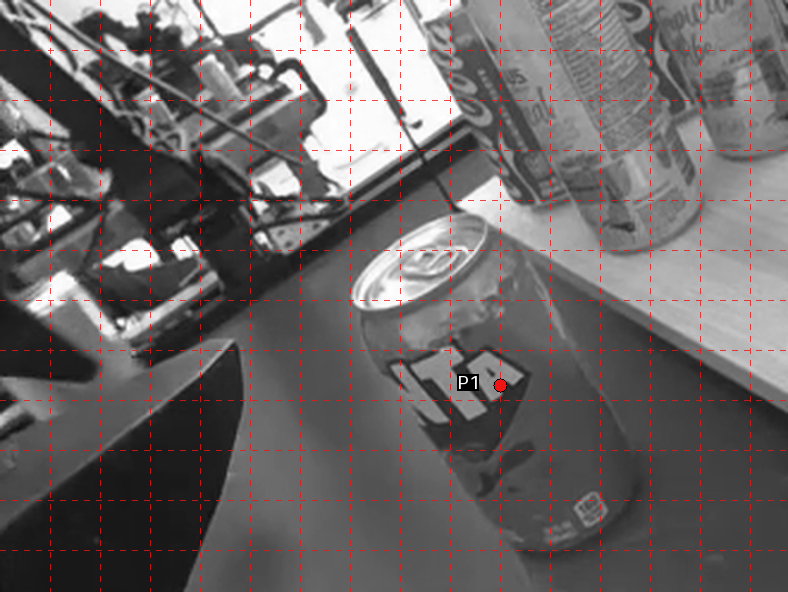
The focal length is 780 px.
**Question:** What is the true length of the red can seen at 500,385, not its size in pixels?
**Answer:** 5.2 inches

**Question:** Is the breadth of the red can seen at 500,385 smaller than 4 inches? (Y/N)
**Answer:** Y

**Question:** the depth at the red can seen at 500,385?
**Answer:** 10.0 inches

